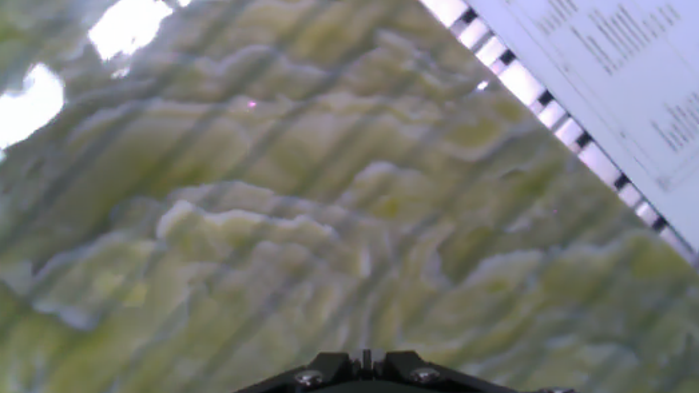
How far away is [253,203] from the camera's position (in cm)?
42.1

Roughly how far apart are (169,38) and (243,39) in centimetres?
5.1

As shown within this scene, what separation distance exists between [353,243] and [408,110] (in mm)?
101

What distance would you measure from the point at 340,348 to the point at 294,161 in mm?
133

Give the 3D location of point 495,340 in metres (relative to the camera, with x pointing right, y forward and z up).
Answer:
(0.101, 0.415, -0.100)

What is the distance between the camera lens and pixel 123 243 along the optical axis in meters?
0.421

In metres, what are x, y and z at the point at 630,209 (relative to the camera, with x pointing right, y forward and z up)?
(0.197, 0.416, -0.009)

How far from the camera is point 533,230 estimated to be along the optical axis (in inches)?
16.40

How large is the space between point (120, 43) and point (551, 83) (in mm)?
300

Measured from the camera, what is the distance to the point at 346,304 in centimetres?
41.7

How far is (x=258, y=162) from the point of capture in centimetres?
42.1

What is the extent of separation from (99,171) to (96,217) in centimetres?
3.1

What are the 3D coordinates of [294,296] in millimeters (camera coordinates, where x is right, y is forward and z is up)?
(-38, 418, -69)

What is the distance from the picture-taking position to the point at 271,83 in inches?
16.64

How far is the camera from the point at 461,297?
0.416 m

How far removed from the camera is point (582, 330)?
41.4 centimetres

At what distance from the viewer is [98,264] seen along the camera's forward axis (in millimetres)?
421

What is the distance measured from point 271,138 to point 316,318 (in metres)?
0.128
